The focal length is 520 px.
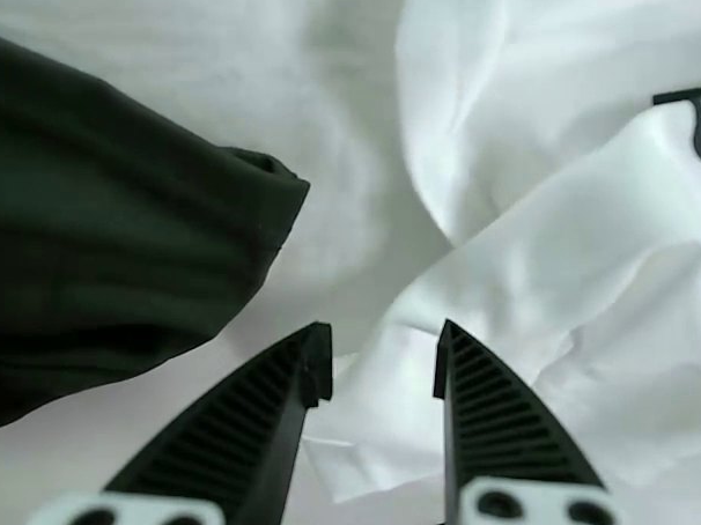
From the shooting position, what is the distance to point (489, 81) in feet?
0.416

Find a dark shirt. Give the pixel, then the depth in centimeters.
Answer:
(103,254), 13.0 centimeters

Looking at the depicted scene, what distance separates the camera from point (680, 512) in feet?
0.846

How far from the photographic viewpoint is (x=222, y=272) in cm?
13.7

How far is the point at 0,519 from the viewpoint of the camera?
215 millimetres

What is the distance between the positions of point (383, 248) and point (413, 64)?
5.1 cm

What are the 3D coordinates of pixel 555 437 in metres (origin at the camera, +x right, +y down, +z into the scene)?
(0.034, 0.029, 0.086)

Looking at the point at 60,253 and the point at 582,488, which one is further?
the point at 60,253

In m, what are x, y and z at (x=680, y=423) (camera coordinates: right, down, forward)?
(0.130, 0.063, 0.203)

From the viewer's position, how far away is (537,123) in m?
0.134

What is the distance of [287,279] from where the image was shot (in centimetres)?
15.6

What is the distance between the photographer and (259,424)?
0.094 m

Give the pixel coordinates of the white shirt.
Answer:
(541, 279)

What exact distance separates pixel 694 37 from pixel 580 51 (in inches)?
1.11

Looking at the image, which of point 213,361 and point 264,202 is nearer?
point 264,202

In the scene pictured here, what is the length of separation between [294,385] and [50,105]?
0.257 ft

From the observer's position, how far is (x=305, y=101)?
0.126 meters

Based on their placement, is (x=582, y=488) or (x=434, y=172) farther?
(x=434, y=172)

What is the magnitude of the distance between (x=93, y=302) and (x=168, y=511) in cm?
8.1
